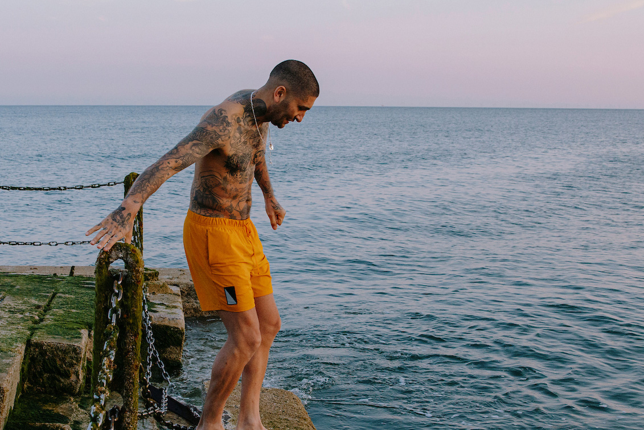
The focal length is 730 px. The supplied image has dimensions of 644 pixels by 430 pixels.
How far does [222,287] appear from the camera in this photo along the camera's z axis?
3956 mm

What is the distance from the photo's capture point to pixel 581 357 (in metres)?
9.80

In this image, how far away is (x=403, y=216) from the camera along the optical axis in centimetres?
2469

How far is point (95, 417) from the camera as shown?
2480 millimetres

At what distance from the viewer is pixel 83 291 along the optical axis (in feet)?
24.4

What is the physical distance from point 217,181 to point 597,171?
138ft

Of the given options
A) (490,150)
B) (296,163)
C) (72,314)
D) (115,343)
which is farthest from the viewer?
(490,150)

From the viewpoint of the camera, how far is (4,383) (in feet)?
14.9

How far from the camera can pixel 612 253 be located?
17780 mm

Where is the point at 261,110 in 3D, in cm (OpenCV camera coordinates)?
(-35, -58, 413)

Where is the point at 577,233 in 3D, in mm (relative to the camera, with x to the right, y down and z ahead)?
(6584, 532, 20769)

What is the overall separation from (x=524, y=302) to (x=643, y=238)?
28.1 ft

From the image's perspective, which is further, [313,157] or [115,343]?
[313,157]

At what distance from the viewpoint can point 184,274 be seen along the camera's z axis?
10199 mm

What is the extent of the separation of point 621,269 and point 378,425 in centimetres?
998

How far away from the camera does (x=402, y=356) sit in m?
9.75

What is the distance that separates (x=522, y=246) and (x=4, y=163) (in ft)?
125

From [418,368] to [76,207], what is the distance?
2157 centimetres

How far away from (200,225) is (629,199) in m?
28.0

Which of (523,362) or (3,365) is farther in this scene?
(523,362)

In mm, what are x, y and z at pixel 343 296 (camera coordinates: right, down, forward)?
(331, 1497, 13539)

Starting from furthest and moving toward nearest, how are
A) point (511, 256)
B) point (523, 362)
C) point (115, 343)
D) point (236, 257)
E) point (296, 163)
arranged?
point (296, 163), point (511, 256), point (523, 362), point (236, 257), point (115, 343)

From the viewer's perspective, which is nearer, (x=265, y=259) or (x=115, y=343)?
(x=115, y=343)
